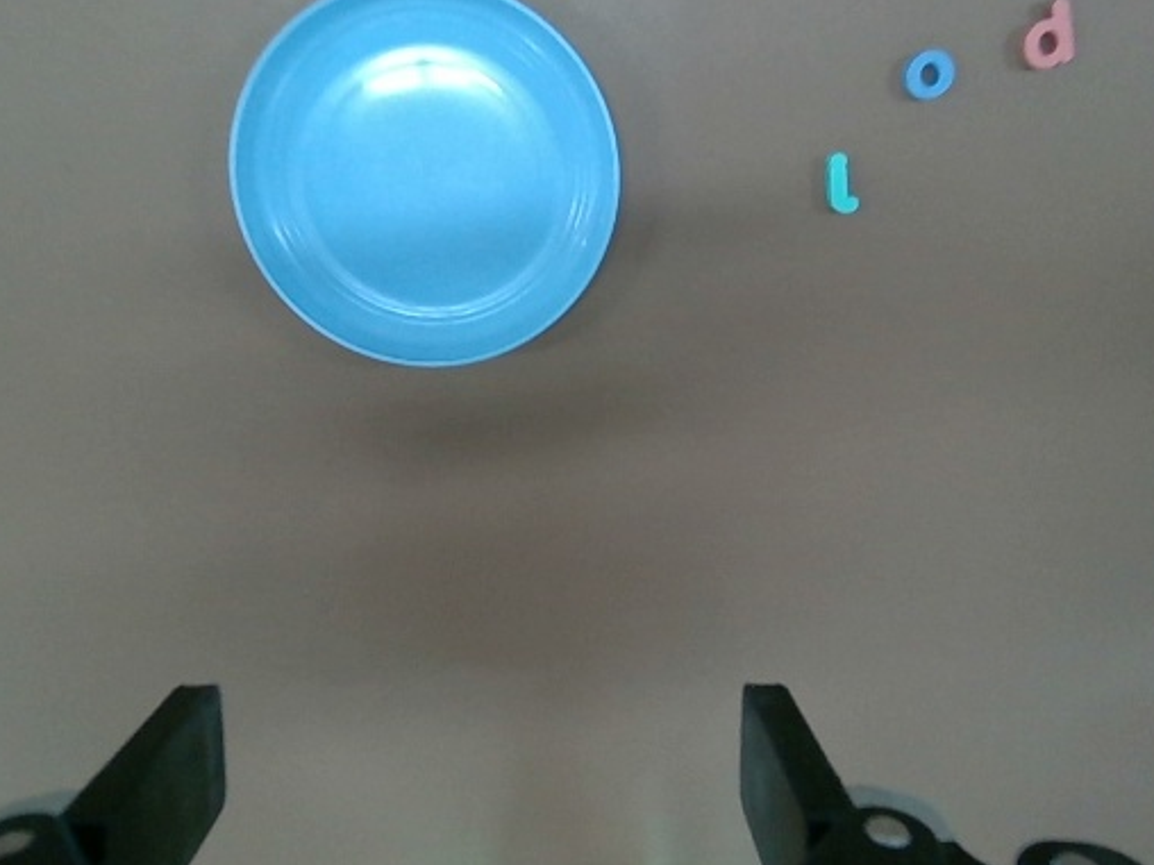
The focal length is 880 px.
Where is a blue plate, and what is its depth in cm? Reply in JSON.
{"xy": [425, 155], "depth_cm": 46.3}
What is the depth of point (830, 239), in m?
0.49
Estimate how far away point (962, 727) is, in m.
0.60
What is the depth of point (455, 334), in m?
0.49
